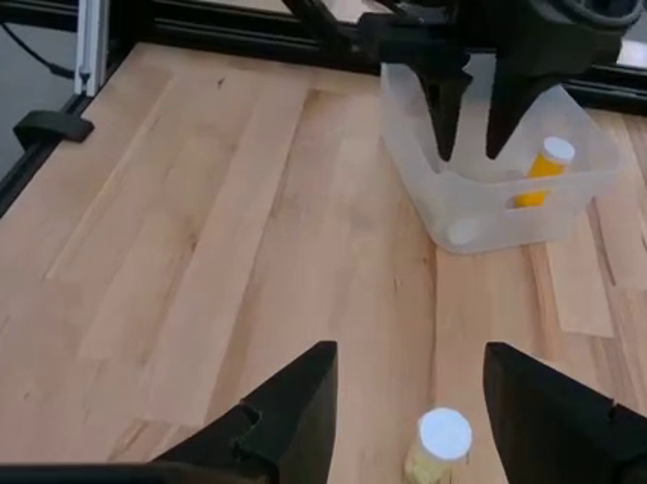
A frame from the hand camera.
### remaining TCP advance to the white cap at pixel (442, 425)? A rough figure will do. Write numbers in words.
Eleven centimetres

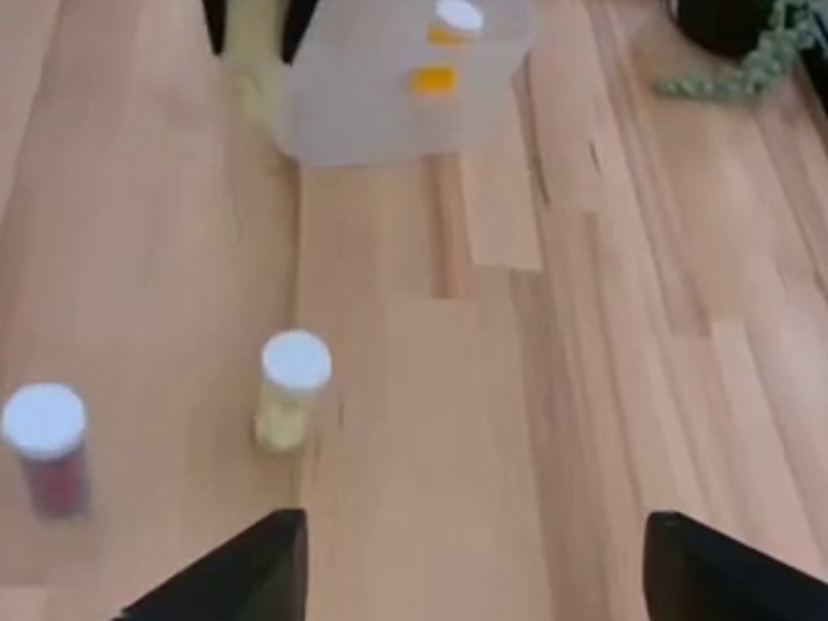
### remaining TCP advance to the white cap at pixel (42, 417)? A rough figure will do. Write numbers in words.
Sixteen centimetres

